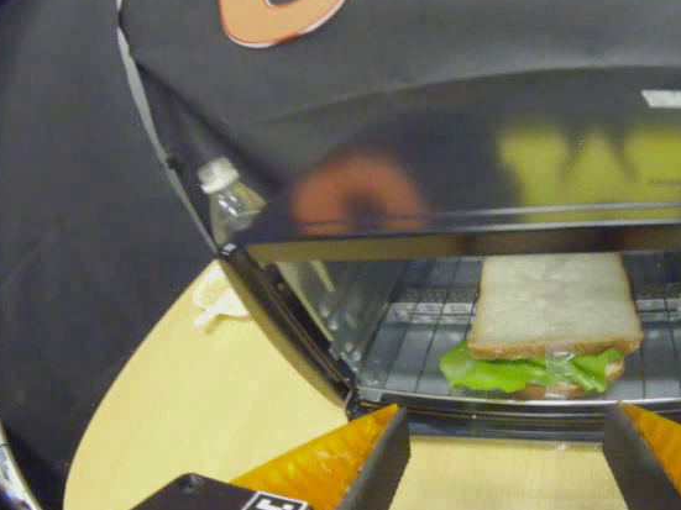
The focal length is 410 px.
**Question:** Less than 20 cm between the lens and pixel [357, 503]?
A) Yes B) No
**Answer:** A

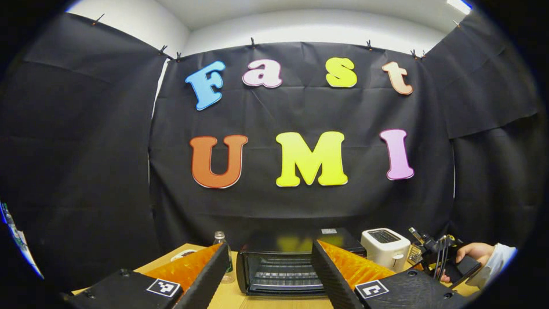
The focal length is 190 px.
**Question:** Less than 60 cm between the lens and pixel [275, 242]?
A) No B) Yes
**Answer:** B

